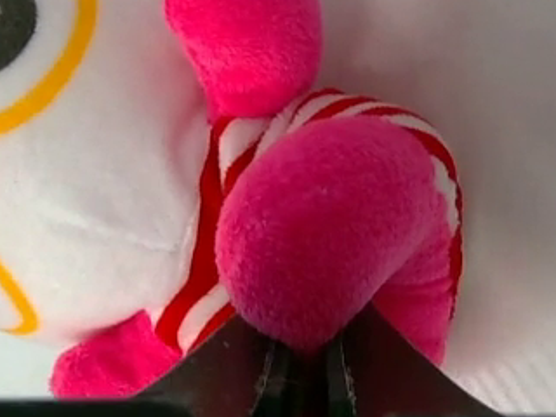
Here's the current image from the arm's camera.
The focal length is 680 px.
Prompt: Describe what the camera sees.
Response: A close-up shows a plush toy with bright pink limbs, a large white part with yellow curved lines, and a red and white striped section. It lies against a pale background. Dark, blurry gripper parts reach in from the bottom edge.

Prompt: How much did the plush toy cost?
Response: The photo can't show that.

Prompt: From this vantage point, how far off is the spot at 141,165? Roughly is fine. Spell it out.
Response: fourteen centimetres

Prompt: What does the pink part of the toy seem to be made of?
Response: It seems to be made of soft, short-pile plush fabric.

Prompt: How far off is the corner toy at 37,134 from whoever took this picture? Roughly is fine. Spell it out.
Response: fourteen centimetres

Prompt: Need depth of the spot at 419,360 from the camera. Roughly is fine. Spell it out.
Response: nine centimetres

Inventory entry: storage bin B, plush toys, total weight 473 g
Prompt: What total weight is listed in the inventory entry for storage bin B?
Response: 473 g

Prompt: how about the spot at 386,61, is it farther than 20 centimetres from the camera
Response: nope

